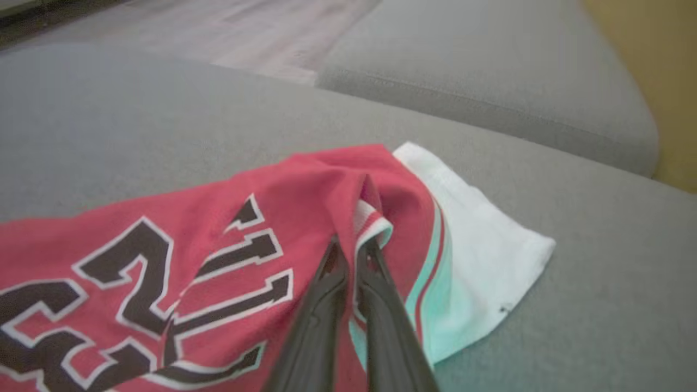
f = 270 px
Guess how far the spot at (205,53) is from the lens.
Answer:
1166 millimeters
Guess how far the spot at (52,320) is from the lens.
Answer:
117 millimeters
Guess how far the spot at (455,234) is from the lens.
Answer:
173 millimeters
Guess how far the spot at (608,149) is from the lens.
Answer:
362 millimeters
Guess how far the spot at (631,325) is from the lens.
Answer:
145 millimeters
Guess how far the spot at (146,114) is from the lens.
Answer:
241 millimeters
